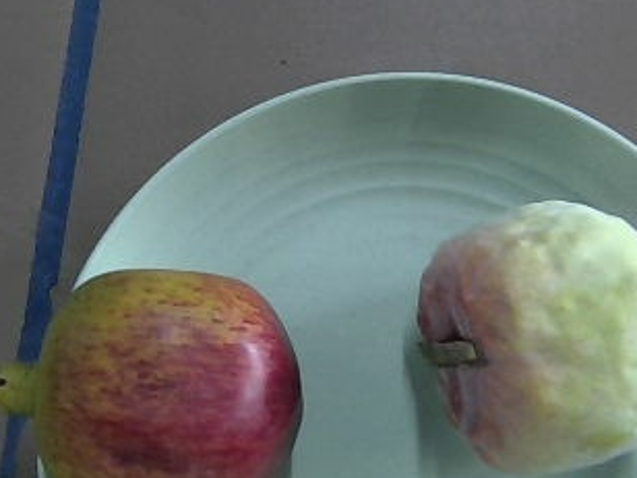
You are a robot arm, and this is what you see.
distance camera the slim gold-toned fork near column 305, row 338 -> Not in this picture
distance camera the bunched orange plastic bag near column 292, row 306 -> No bunched orange plastic bag in view
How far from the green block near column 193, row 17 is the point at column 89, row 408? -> Green block not visible
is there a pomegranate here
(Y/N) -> Y
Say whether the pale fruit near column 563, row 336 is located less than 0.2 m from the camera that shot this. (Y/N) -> N
